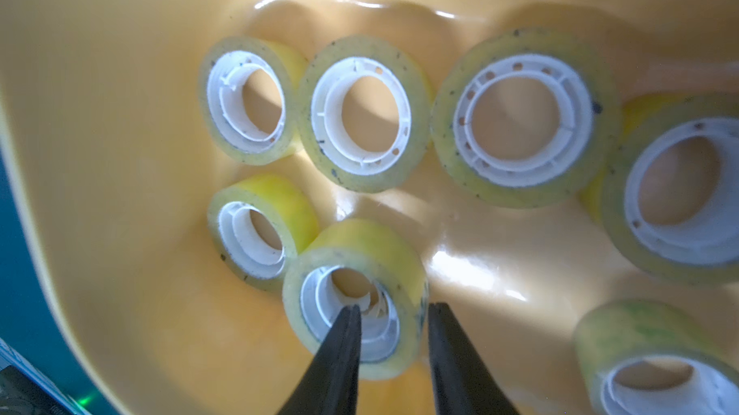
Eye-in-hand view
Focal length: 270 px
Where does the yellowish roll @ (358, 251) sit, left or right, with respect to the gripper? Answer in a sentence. In the photo, the yellowish roll @ (358, 251) is found to the left of the gripper.
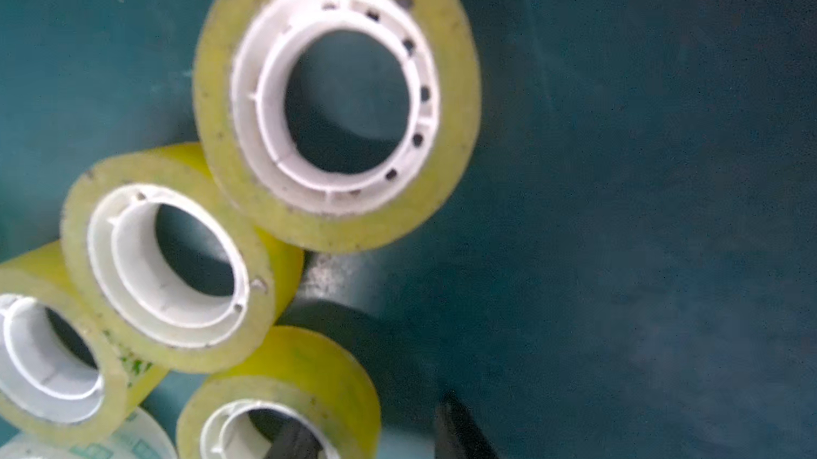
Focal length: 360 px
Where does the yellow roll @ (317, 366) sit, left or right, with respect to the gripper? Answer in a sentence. In the photo, the yellow roll @ (317, 366) is found to the left of the gripper.
